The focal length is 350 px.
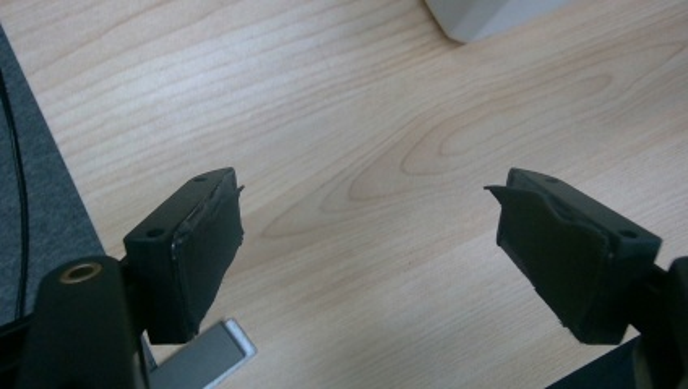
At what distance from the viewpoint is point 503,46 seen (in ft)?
0.631

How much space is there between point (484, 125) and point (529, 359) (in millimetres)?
127

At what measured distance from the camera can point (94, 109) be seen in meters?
0.175

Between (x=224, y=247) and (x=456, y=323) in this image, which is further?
(x=456, y=323)

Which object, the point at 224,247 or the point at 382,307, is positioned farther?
the point at 382,307

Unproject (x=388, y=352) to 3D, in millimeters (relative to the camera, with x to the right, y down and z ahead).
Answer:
(23, 81, 181)

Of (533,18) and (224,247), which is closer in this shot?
(224,247)

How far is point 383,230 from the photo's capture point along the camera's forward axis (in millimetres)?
183

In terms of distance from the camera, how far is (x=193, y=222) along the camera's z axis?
78 mm

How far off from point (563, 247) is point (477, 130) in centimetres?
12.3

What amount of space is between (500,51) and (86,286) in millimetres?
208

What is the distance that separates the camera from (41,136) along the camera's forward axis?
2.713ft

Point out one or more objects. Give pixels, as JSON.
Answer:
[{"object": "bin", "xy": [489, 12]}]

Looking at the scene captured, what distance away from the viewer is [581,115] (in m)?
0.194

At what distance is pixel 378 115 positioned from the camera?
18.6 cm

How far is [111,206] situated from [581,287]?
0.193 metres

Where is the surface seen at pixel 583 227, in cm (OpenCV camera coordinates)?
(4.9, 0.7, 7.1)

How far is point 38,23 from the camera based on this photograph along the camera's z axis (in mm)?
175
